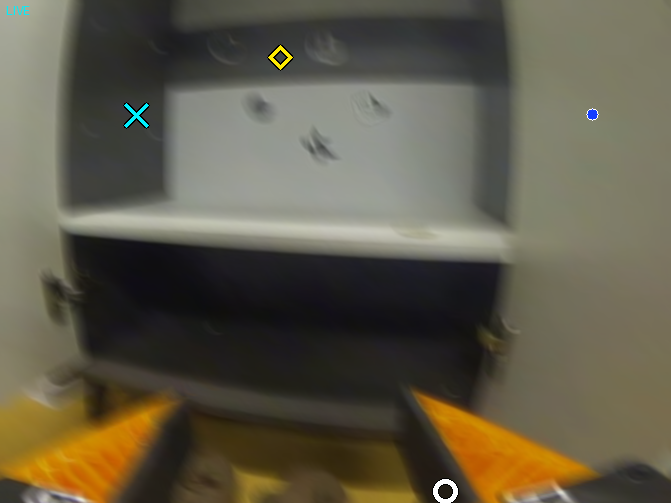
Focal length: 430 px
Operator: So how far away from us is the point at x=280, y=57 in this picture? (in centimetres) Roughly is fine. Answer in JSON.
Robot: {"estimate_cm": 57}
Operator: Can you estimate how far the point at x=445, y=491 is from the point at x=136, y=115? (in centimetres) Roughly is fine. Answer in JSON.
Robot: {"estimate_cm": 60}
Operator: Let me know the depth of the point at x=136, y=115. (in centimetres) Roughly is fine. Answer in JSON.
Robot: {"estimate_cm": 52}
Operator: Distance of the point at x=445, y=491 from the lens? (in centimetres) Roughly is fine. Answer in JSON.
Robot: {"estimate_cm": 9}
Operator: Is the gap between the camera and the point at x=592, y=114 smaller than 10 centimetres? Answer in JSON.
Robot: {"estimate": false}
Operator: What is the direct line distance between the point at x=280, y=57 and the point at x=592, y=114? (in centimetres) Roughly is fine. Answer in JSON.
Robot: {"estimate_cm": 50}
